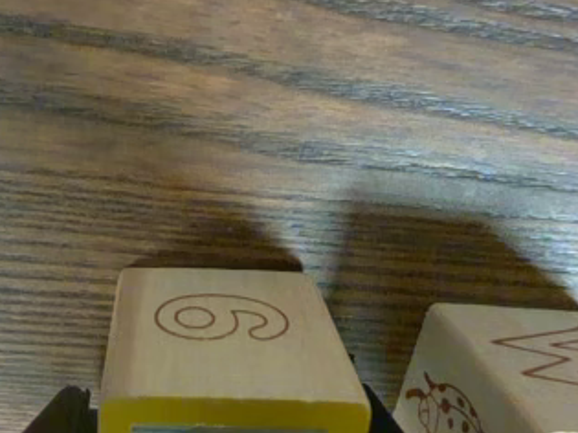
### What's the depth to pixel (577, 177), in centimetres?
Roughly 10.3 cm.

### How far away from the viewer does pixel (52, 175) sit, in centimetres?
Roughly 8.1 cm.

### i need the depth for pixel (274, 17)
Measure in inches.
Roughly 3.2 in.

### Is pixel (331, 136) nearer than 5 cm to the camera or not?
No.

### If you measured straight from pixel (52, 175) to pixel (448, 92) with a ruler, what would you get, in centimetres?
Roughly 5.9 cm.

